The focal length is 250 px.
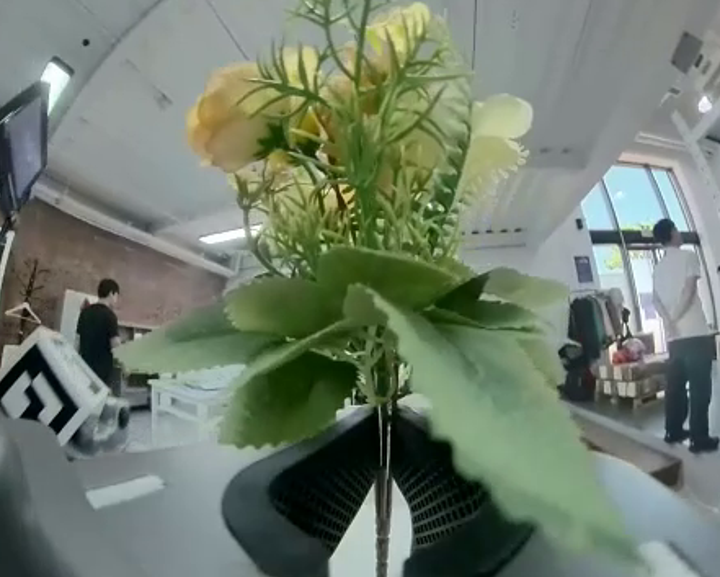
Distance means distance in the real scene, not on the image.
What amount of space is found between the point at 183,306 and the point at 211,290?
0.71 meters

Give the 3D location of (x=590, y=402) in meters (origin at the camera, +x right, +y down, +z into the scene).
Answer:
(2.757, 1.431, 2.107)

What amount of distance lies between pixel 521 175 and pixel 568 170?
0.54 meters

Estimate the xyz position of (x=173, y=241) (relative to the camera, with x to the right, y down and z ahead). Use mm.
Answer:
(-3123, -768, 3630)

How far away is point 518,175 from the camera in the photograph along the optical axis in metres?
2.24

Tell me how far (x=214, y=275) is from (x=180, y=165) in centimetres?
296.0

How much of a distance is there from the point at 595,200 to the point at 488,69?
4.21 m

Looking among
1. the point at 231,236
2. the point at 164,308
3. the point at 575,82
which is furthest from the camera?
the point at 164,308

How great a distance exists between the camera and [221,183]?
244.4 centimetres

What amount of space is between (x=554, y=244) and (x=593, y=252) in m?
0.73

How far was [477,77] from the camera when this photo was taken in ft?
4.15

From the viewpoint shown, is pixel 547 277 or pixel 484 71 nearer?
pixel 484 71

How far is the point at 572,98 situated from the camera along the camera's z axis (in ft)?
3.97

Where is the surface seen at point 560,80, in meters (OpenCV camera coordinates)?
(1.412, -1.516, 1.108)

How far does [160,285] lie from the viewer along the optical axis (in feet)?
11.58

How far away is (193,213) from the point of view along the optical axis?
2930 millimetres

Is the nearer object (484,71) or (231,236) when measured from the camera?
(484,71)

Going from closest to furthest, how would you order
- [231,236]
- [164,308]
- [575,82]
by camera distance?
[575,82] → [231,236] → [164,308]

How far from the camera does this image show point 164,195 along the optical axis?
2.48 meters

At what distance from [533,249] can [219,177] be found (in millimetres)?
4499

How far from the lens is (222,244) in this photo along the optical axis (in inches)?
164.32

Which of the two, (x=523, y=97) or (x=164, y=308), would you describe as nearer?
(x=523, y=97)

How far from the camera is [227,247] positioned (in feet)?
14.27
